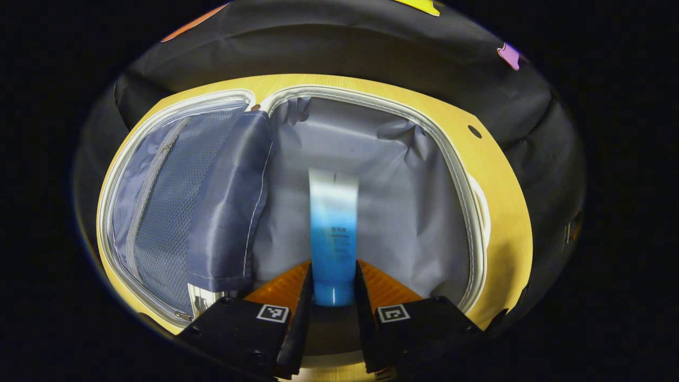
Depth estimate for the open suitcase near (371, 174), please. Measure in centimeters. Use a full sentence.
The camera sees the open suitcase near (371, 174) at a depth of 19.9cm.
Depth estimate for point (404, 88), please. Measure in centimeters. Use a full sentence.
The camera sees point (404, 88) at a depth of 37.4cm.
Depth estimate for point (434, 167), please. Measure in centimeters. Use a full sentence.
The camera sees point (434, 167) at a depth of 18.0cm.
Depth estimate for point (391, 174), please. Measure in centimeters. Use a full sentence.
The camera sees point (391, 174) at a depth of 20.4cm.
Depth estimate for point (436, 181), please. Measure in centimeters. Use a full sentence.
The camera sees point (436, 181) at a depth of 17.5cm.
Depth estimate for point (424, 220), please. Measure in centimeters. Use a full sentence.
The camera sees point (424, 220) at a depth of 17.5cm.
